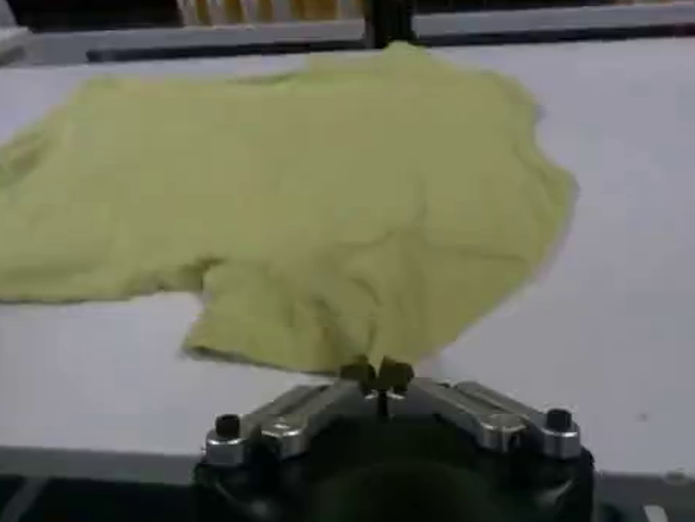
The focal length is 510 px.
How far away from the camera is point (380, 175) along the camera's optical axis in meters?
0.391

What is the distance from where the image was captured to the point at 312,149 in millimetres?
437

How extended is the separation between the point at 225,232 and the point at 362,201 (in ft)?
0.319

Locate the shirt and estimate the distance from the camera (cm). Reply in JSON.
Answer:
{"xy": [315, 206], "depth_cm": 36.2}

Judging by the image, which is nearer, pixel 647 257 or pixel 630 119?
pixel 647 257

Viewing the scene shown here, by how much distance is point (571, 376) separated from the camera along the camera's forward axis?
228 millimetres

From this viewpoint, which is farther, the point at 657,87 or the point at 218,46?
the point at 218,46

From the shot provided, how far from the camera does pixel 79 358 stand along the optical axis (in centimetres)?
26.5

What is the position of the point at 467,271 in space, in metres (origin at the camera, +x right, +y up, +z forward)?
(0.070, -0.006, 0.291)

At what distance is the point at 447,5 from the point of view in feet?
3.531

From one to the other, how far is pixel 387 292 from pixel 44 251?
0.236m

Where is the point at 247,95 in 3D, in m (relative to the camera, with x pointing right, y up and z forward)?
(-0.107, 0.178, 0.547)

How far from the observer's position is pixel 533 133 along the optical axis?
432mm

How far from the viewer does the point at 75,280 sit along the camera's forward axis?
0.318m

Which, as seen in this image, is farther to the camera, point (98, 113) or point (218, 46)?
point (218, 46)

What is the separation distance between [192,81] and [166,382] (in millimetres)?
455

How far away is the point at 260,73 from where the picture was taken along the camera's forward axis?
2.012 feet

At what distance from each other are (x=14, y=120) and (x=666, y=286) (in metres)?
0.641
